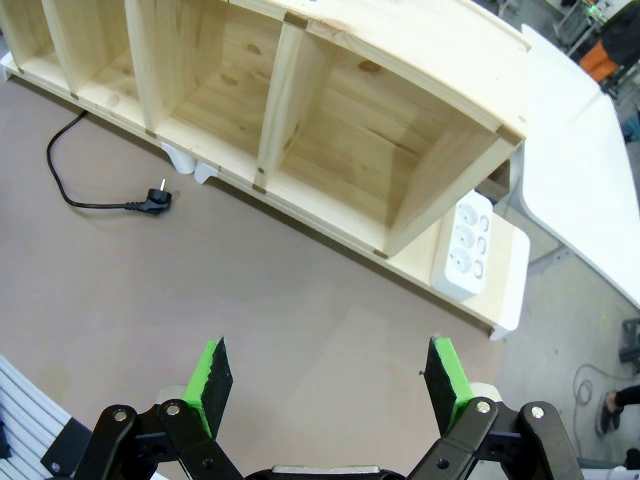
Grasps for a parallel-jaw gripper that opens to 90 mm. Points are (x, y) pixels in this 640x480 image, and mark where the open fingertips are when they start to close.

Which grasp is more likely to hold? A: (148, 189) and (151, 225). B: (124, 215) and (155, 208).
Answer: A

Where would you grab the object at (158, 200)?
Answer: [[137, 197], [142, 226]]

